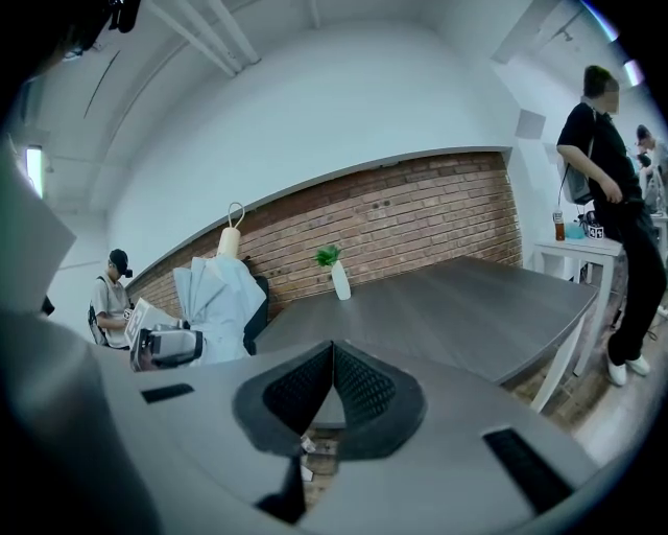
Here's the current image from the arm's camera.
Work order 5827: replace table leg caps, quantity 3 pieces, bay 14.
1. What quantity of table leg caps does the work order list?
3 pieces
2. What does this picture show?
A wide-angle view past a gripper shows a grey table with a vase and a pale folded umbrella on it, in a white room with a few people standing around.
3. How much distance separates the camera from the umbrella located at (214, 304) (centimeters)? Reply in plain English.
The umbrella located at (214, 304) is at a depth of 13.8 centimetres.
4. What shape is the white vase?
It is tall and slender with rounded sides.
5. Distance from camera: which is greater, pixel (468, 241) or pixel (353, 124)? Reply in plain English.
Comparing how far pixel (468, 241) and pixel (353, 124) are from the camera, the farther is pixel (468, 241).
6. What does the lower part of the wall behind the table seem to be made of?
It seems to be made of brick.
